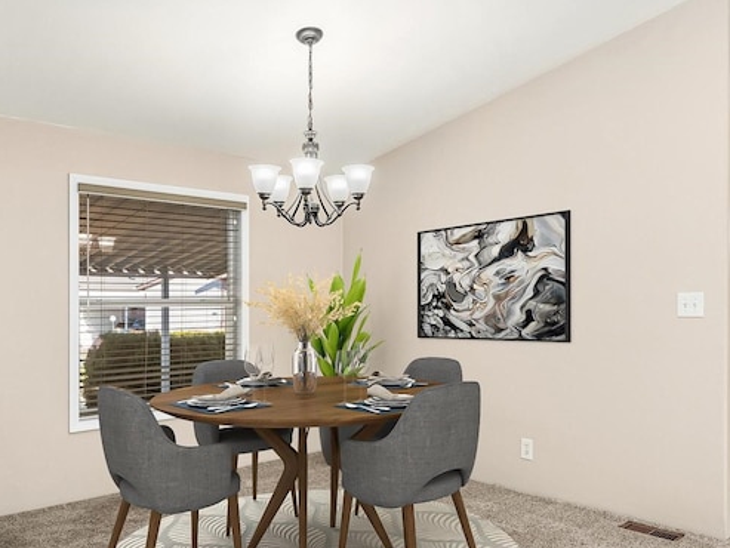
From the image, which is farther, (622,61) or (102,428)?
(622,61)

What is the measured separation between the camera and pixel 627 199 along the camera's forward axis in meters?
3.59

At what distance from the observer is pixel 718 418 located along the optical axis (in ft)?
10.6

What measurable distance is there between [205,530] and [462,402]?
163cm

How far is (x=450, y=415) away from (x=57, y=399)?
8.14 ft

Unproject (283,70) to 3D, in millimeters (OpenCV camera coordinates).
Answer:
(-439, -1096, 3533)

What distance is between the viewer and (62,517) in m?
3.55

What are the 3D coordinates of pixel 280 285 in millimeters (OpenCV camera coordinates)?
(-634, 83, 4951)

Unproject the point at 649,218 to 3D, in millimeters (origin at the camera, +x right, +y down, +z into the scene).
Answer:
(1492, -292, 3503)

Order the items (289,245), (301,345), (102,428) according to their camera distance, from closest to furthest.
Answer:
(102,428) < (301,345) < (289,245)

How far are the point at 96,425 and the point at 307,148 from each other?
2.20 meters

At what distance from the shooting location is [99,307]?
405 centimetres

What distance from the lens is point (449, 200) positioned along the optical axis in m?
4.52

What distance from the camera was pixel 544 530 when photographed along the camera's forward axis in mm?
3368

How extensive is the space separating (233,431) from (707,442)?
91.7 inches

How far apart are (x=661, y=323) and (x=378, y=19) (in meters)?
2.09

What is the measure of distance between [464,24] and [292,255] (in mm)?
2314

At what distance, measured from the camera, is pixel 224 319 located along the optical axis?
470 cm

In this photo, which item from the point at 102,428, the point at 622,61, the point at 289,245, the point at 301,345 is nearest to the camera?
the point at 102,428

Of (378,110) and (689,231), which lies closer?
(689,231)

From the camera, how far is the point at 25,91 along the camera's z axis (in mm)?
3384

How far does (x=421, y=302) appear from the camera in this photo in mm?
4706
